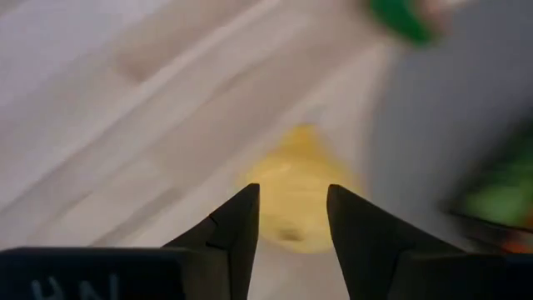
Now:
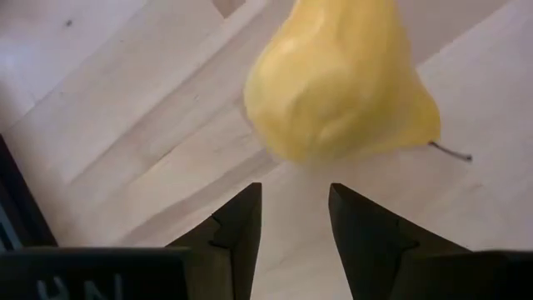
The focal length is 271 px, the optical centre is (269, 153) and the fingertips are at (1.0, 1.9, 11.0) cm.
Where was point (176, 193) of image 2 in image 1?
[90, 234]
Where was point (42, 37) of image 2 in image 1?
out of view
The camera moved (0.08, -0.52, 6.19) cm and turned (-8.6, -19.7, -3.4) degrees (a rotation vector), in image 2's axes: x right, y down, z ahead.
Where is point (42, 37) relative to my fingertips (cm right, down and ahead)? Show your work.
In image 1: out of view, so can't triangulate
Depth by eye ~ 19.9 cm
Right of the camera ~ -16.9 cm
Down from the camera ~ -8.7 cm
Offset = (right, down, depth) - fingertips = (-16.9, -8.7, 19.9) - (1.0, 1.9, 11.0) = (-17.9, -10.6, 8.9) cm
Is that point where the fingertips would close? no
